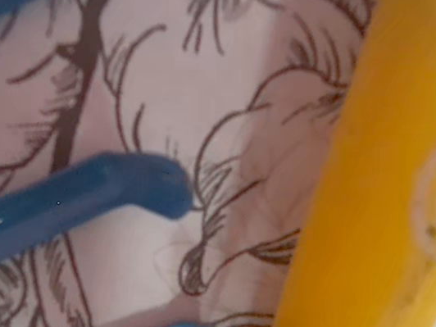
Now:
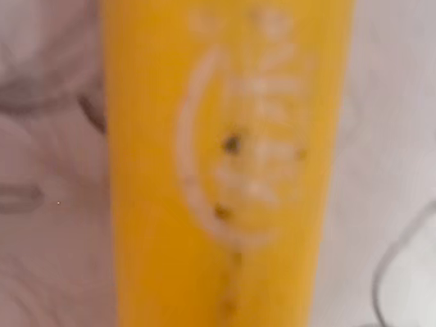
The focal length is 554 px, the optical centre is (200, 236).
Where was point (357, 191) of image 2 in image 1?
out of view
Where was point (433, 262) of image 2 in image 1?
out of view
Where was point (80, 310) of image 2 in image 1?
out of view
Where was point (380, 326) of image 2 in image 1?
out of view
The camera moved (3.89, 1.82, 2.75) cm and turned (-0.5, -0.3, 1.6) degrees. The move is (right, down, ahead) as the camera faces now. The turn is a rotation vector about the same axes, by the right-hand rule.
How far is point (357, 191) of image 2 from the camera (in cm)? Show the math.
In image 1: out of view, so can't triangulate
Depth: about 7.9 cm
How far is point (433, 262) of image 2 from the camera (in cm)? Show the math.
In image 1: out of view, so can't triangulate
Depth: about 8.4 cm
